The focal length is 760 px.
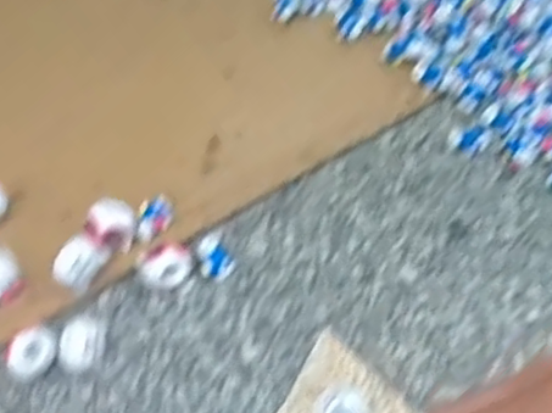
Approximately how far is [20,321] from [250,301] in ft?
0.39

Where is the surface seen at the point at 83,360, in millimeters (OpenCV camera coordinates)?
(-92, 73, 350)

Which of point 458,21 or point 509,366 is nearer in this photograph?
point 509,366

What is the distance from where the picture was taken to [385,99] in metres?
0.46

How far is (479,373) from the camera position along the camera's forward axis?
1.270 ft

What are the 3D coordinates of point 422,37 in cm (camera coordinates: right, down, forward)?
(8.6, -9.9, 47.1)

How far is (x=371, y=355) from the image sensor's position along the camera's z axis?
0.38 metres

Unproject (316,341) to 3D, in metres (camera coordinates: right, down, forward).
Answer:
(0.020, 0.069, 0.384)

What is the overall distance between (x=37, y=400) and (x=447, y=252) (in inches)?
9.00

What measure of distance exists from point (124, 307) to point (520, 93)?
0.847ft

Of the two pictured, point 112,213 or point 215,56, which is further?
point 215,56

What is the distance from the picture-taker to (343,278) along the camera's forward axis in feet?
1.32

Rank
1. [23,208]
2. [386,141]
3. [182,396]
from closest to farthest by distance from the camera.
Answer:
[182,396] → [23,208] → [386,141]

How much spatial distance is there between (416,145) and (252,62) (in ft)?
0.36

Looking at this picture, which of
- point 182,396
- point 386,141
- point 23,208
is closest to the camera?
point 182,396

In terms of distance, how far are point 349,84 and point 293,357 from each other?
0.17m

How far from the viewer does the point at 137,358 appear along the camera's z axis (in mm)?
371

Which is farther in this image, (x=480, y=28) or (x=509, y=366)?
(x=480, y=28)

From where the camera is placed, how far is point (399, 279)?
409 millimetres

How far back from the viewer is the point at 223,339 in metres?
0.38

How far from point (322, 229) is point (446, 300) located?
0.248 feet

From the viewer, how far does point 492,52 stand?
1.540 ft

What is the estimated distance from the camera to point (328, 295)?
39.7 cm
